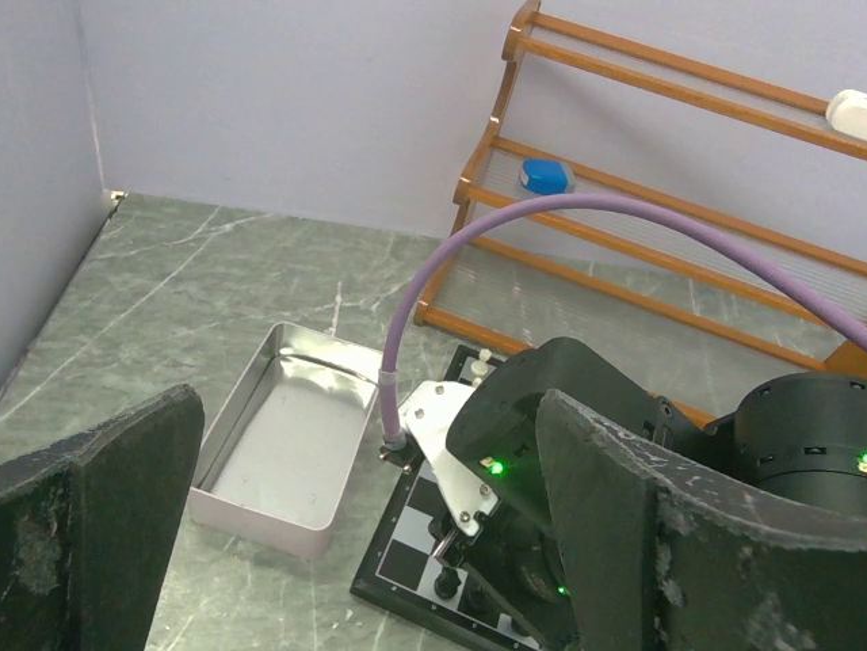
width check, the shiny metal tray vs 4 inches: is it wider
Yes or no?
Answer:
Yes
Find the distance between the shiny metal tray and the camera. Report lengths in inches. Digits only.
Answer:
20.8
